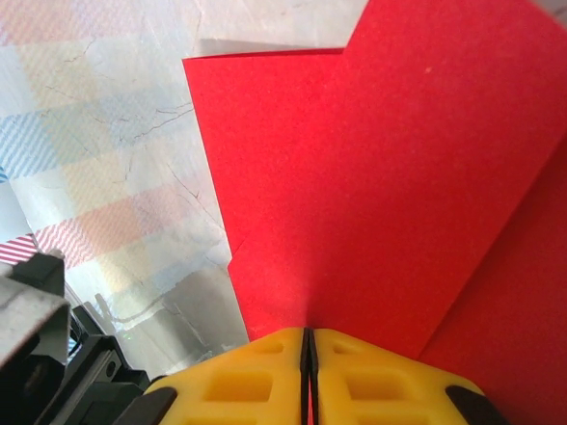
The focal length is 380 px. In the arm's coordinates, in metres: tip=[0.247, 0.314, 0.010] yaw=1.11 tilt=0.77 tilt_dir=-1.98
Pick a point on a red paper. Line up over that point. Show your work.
Red paper: at (457, 89)
Going straight down, the gripper lands at: (314, 342)
Gap right in the picture ≈ 0.026 m
Gap up in the picture ≈ 0.065 m
Picture right, in the arm's axes = (cos(yaw), sin(yaw)) = (cos(1.11), sin(1.11)) = (0.445, 0.896)
Picture up, in the arm's axes = (-sin(yaw), cos(yaw)) = (-0.896, 0.445)
Move = gap right × picture right + gap up × picture up = 0.026 × (0.445, 0.896) + 0.065 × (-0.896, 0.445) = (-0.047, 0.052) m
New position = tip + move = (0.247, 0.314) + (-0.047, 0.052) = (0.200, 0.366) m
Distance to move = √((-0.047)² + 0.052²) = 0.070 m
Lined up to begin with (within 0.02 m)? 0.070 ≥ 0.02, so no
